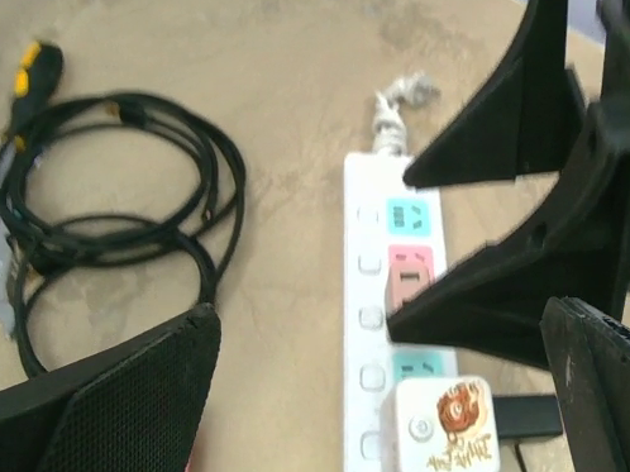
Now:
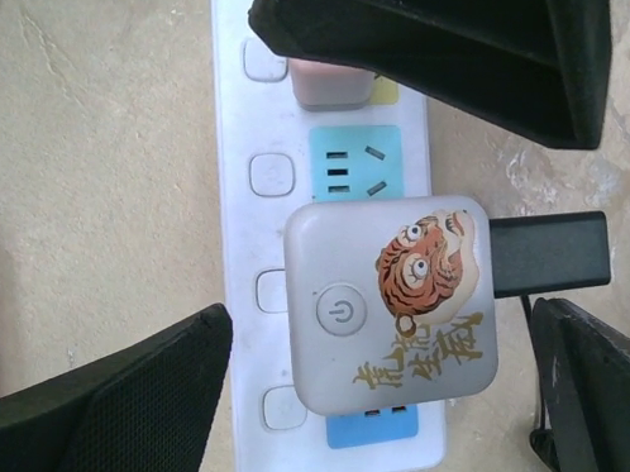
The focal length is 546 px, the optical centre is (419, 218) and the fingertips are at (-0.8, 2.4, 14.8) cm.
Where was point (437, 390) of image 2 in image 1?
out of view
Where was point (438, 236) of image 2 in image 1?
[466, 393]
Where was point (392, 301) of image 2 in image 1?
[445, 424]
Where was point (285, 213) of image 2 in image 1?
[380, 399]
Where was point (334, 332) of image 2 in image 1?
[417, 437]
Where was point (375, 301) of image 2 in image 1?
[437, 424]
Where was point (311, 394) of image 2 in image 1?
[405, 471]
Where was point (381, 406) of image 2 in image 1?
out of view
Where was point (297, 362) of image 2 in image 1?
[398, 457]
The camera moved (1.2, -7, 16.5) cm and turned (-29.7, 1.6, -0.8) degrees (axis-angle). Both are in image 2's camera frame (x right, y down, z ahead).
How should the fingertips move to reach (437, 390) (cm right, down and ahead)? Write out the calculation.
In image 1: out of view, so can't triangulate
Depth ≈ 14.6 cm
Right of the camera = (x - centre x) · depth / focal length = (437 - 419) · 14.6 / 546 = 0.5 cm
Down from the camera = (y - centre y) · depth / focal length = (390 - 218) · 14.6 / 546 = 4.6 cm
From the fingertips = (right, down, depth) - fingertips = (0.5, 4.6, 14.6) - (-0.8, 2.4, 14.8) = (1.3, 2.2, -0.2) cm
Between the fingers? maybe
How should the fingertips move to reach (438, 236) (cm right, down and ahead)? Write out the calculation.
In image 1: (466, 393)
Lens distortion: small
Corrected for the turn = (466, 393) rotated by (29.7, -1.6, 0.8) degrees = (449, 103)
Shift in y = 103 - 236 = -133 px
Pixels from centre = 103 - 218 = -115 px
Depth = (focal length · move down - pixels from centre · move ahead) / shift = (546 · (-7) - (-115) · 16.5) / (-133) = (-3822 - (-1897.5)) / (-133) = -1924.5 / (-133) = 14.5 cm
Right of the camera = (x - centre x) · depth / focal length = (438 - 419) · 14.5 / 546 = 0.5 cm
Down from the camera = (y - centre y) · depth / focal length = (236 - 218) · 14.5 / 546 = 0.5 cm
From the fingertips = (right, down, depth) - fingertips = (0.5, 0.5, 14.5) - (-0.8, 2.4, 14.8) = (1.3, -1.9, -0.3) cm
Between the fingers? maybe
